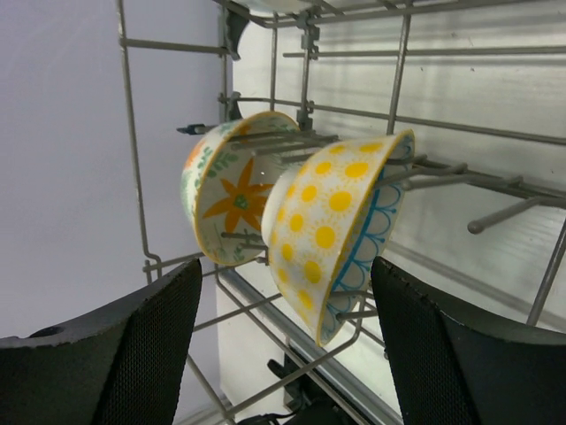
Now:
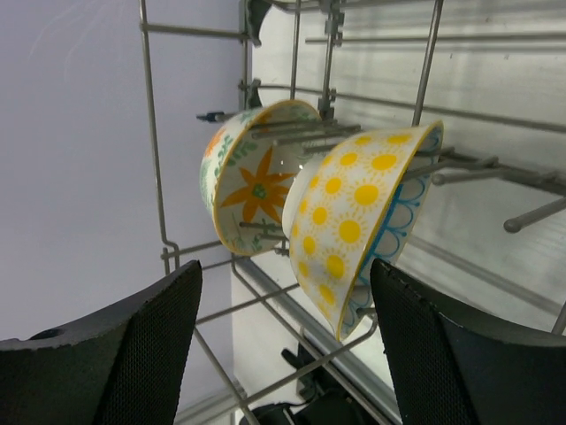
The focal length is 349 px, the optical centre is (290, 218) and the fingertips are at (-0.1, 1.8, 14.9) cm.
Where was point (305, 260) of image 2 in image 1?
[284, 267]
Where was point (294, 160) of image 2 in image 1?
[274, 170]
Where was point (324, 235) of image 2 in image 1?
[300, 242]
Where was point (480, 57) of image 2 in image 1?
[448, 70]
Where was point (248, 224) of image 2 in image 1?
[230, 234]
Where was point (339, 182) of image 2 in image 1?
[314, 190]
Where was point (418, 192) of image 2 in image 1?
[394, 199]
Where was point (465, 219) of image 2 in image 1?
[440, 224]
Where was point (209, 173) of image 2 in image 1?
[189, 185]
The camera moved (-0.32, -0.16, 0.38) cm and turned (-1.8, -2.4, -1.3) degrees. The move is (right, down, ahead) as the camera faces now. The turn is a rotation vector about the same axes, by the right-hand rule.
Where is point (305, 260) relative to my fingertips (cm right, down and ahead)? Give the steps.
Match in image 1: (284, 267)
Lens distortion: small
With the camera's turn undone = (284, 267) rotated by (1.8, 2.4, 1.3) degrees = (298, 256)
Disparity in x = 298 - 305 = -7 px, too small to triangulate
Depth by eye ≈ 15.2 cm
Right of the camera = (x - centre x) × depth / focal length = (305 - 290) × 15.2 / 349 = 0.7 cm
Down from the camera = (y - centre y) × depth / focal length = (260 - 218) × 15.2 / 349 = 1.8 cm
Offset = (right, down, depth) - fingertips = (0.7, 1.8, 15.2) - (-0.1, 1.8, 14.9) = (0.8, 0.0, 0.3) cm
Between the fingers? yes
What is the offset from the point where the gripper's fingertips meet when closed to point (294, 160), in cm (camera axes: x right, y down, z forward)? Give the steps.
Match in image 1: (274, 170)
Lens distortion: small
With the camera's turn undone = (274, 170) rotated by (1.8, 2.4, 1.3) degrees = (290, 159)
Disparity in x = 290 - 294 = -4 px, too small to triangulate
Depth by eye ≈ 28.3 cm
Right of the camera = (x - centre x) × depth / focal length = (294 - 290) × 28.3 / 349 = 0.3 cm
Down from the camera = (y - centre y) × depth / focal length = (160 - 218) × 28.3 / 349 = -4.7 cm
Offset = (right, down, depth) - fingertips = (0.3, -4.7, 28.3) - (-0.1, 1.8, 14.9) = (0.4, -6.5, 13.4) cm
Between the fingers? no
